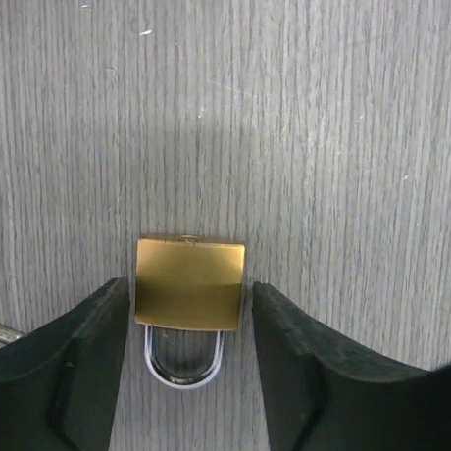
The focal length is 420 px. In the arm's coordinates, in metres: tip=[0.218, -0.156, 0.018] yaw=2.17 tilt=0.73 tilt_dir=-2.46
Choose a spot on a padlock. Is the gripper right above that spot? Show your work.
Padlock: pixel (189, 267)
Where the gripper would land: (187, 288)
Offset right in the picture ≈ 0.001 m
Offset up in the picture ≈ 0.009 m
Picture right, in the arm's axes = (cos(yaw), sin(yaw)) = (cos(2.17), sin(2.17)) = (-0.564, 0.826)
Picture up, in the arm's axes = (-sin(yaw), cos(yaw)) = (-0.826, -0.564)
Move = offset right × picture right + offset up × picture up = 0.001 × (-0.564, 0.826) + 0.009 × (-0.826, -0.564) = (-0.008, -0.004) m
Target = tip + move = (0.218, -0.156) + (-0.008, -0.004) = (0.210, -0.160) m
Length of the move = √((-0.008)² + (-0.004)²) = 0.009 m
Lined up (within 0.02 m)? 0.009 < 0.02, so yes
